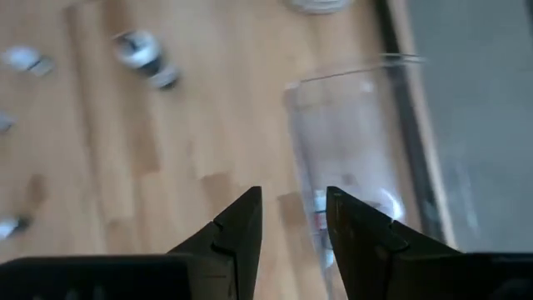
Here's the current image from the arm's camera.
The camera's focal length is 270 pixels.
Judging by the wrist camera, the tool tip reaches alignment with the tiny white-capped bottle at (22, 57) by moving up.
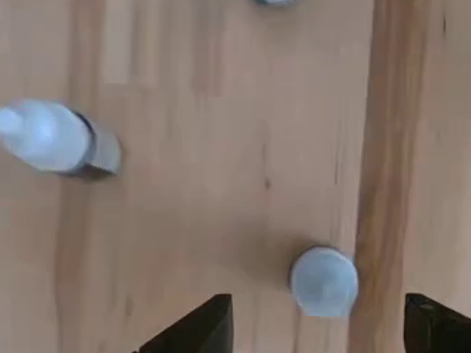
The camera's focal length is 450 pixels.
Judging by the wrist camera, the tool tip reaches alignment with the tiny white-capped bottle at (47, 133) by moving up.
